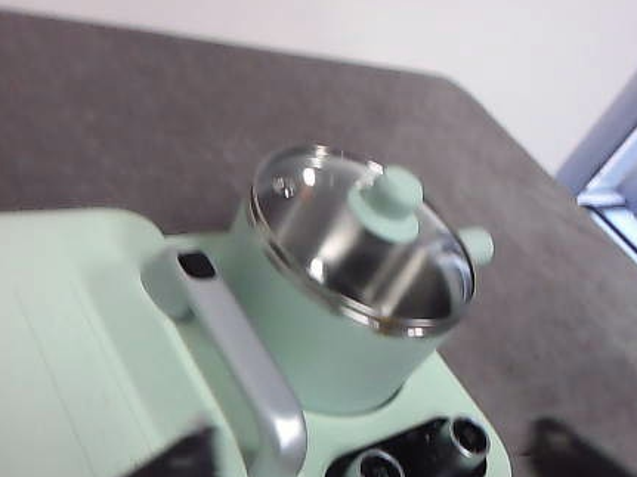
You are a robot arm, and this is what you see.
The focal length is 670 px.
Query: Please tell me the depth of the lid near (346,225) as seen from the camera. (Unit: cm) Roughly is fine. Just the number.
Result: 38
